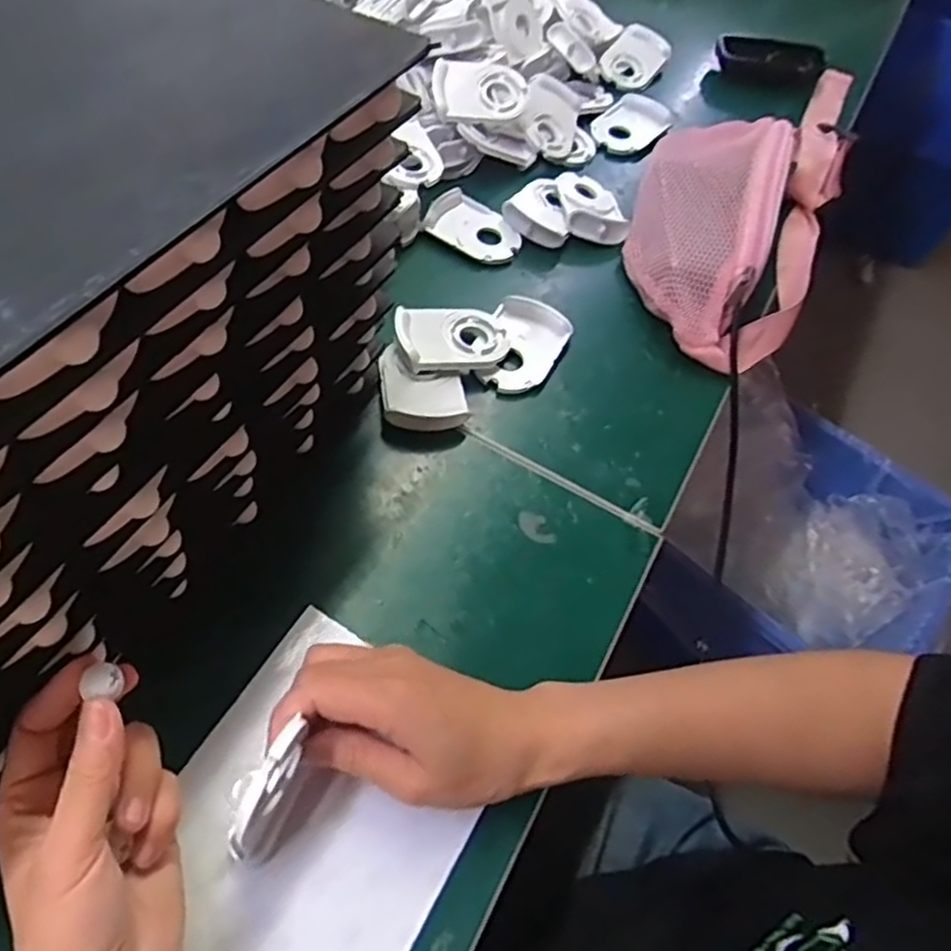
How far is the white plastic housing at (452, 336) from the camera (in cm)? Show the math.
Edges: (394, 340), (509, 342)
Physical span ≈ 8.4 cm
Apparent span = √((509 - 394)² + (342 - 340)²) = 115 px
Focal length ≈ 720 px
Distance from the camera = focal length · physical span / apparent span = 720 · 8.4 / 115 = 52.6 cm
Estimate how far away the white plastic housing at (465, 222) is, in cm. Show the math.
Edges: (431, 204), (515, 256)
Physical span ≈ 8.4 cm
Apparent span = √((515 - 431)² + (256 - 204)²) = 99 px
Distance from the camera = focal length · physical span / apparent span = 720 · 8.4 / 99 = 61.1 cm
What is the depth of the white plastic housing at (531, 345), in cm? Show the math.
Edges: (544, 302), (498, 394)
Physical span ≈ 7.7 cm
Apparent span = √((544 - 498)² + (394 - 302)²) = 103 px
Distance from the camera = focal length · physical span / apparent span = 720 · 7.7 / 103 = 53.8 cm
